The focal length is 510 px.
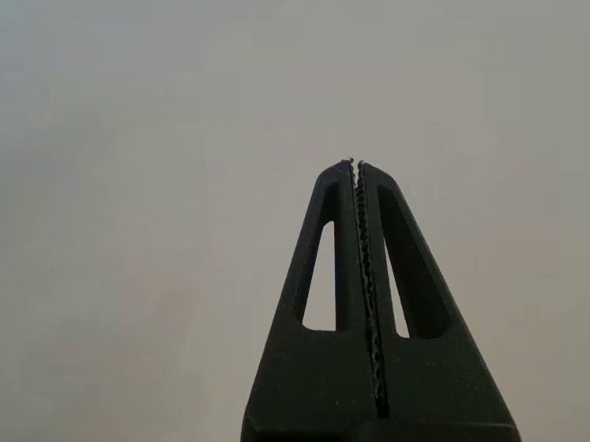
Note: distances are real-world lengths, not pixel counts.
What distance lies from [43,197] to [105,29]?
0.11 metres

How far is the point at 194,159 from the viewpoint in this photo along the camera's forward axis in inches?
12.48

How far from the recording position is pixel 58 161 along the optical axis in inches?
12.07

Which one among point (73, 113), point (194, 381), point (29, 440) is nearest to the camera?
point (73, 113)

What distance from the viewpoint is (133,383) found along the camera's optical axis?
1.415ft

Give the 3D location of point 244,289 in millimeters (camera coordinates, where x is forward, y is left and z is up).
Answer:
(340, 34, -45)

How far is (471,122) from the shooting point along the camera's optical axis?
0.32 m

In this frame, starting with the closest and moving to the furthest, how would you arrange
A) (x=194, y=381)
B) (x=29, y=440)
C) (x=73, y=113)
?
(x=73, y=113) < (x=194, y=381) < (x=29, y=440)

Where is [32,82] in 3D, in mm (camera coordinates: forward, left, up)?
(296, 154, 81)

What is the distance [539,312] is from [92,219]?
301 millimetres

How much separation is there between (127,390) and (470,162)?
1.103 ft

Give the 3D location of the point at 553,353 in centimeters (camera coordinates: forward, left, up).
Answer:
(37.5, -19.2, -9.9)

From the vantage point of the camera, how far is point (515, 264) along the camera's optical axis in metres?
0.34

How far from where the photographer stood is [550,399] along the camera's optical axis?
423 millimetres

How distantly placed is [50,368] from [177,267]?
181 mm

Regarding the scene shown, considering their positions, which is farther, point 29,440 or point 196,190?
point 29,440

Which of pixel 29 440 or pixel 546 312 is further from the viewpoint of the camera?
pixel 29 440

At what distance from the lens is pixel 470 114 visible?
1.042 ft

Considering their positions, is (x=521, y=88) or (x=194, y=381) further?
(x=194, y=381)

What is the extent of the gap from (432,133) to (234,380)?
0.25 meters

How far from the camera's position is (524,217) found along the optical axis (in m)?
0.33

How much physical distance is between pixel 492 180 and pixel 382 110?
8.6 centimetres

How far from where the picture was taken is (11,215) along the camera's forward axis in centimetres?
30.3
